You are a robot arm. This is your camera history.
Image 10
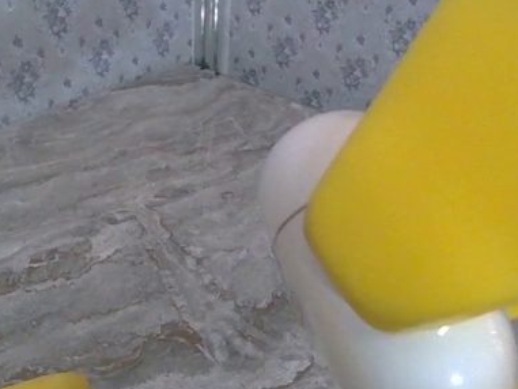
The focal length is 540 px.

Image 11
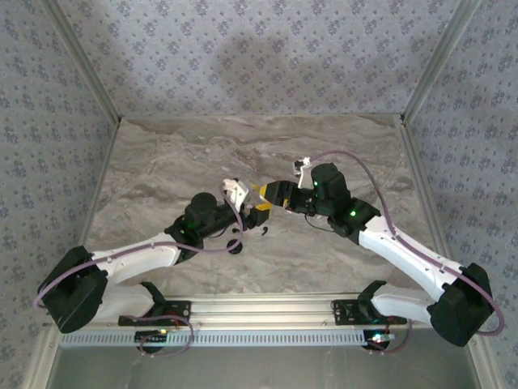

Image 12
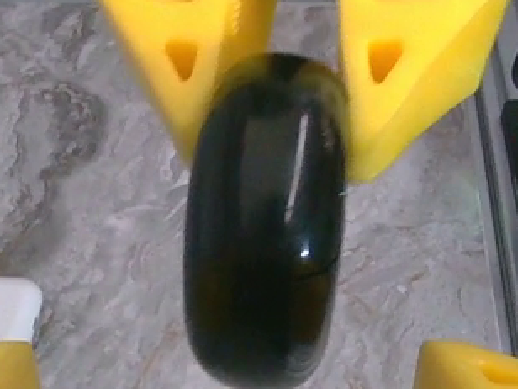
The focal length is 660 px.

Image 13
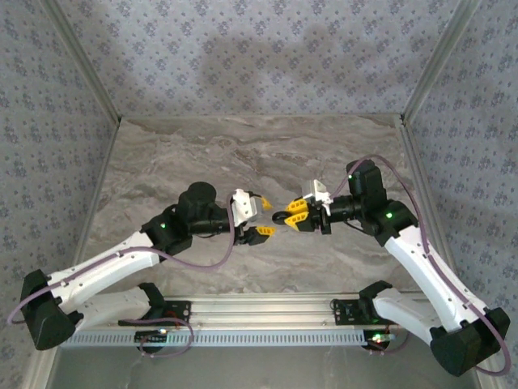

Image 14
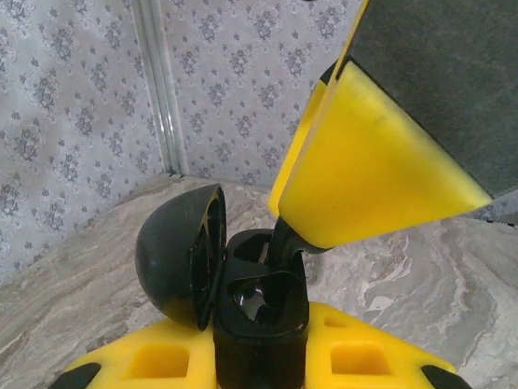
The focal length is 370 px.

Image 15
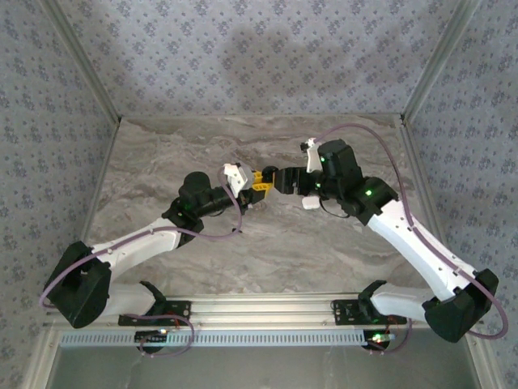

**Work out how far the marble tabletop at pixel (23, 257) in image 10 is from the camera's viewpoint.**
~42.3 cm

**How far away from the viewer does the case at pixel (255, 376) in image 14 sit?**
~7.0 cm

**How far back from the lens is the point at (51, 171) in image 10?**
~53.1 cm

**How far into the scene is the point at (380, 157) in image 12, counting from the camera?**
~10.1 cm

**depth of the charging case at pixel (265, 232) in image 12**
~7.9 cm

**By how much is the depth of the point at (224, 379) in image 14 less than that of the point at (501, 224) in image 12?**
37.9 cm

